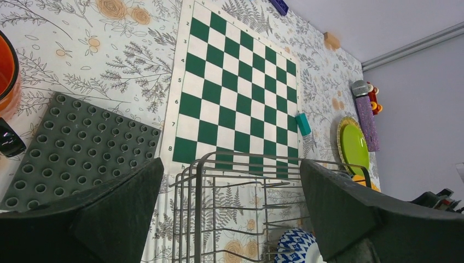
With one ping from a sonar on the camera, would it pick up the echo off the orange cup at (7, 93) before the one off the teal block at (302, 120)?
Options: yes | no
yes
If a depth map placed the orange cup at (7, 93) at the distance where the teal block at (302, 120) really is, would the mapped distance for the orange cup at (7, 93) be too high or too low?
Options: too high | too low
too high
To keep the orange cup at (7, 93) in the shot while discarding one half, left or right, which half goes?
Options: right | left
right
